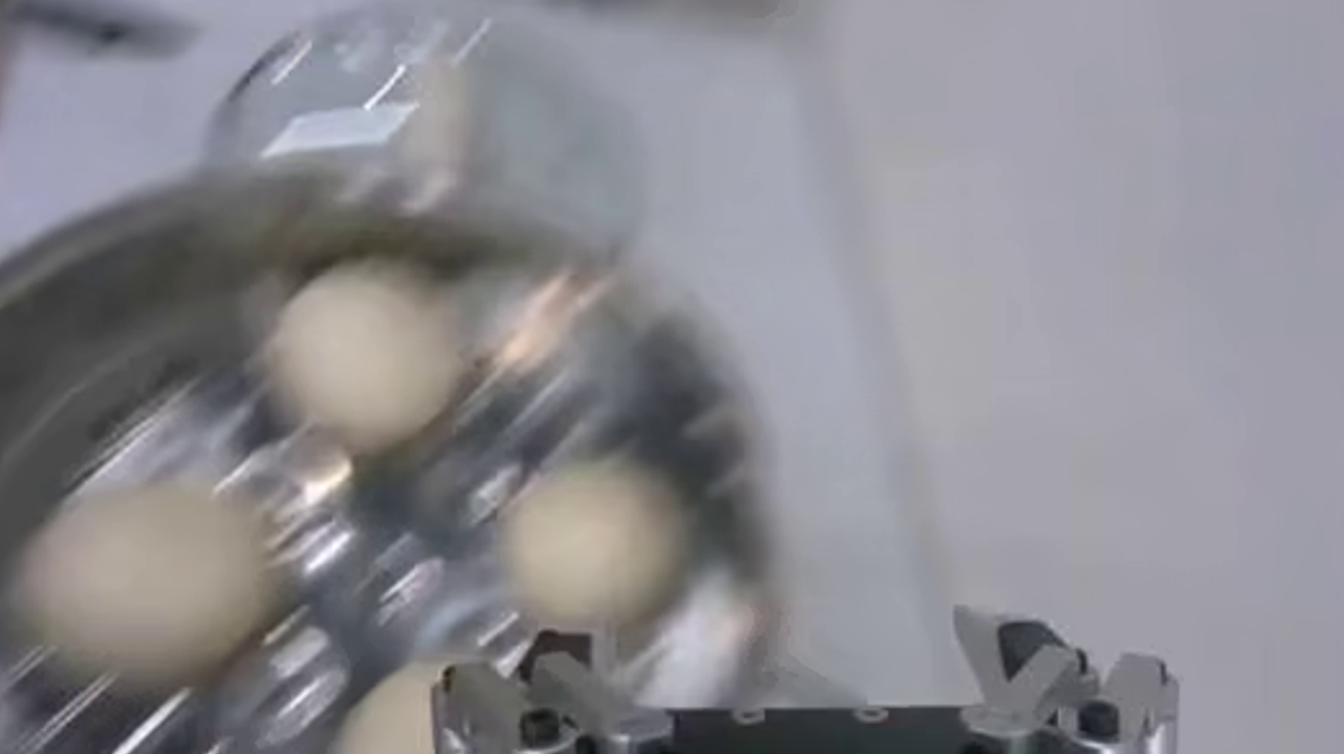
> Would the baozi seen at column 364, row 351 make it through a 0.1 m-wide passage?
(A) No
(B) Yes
B
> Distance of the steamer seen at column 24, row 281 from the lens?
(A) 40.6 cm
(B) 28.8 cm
B
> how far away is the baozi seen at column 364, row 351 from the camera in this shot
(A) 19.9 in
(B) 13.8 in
B
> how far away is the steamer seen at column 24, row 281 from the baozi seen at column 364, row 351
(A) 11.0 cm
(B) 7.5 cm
A
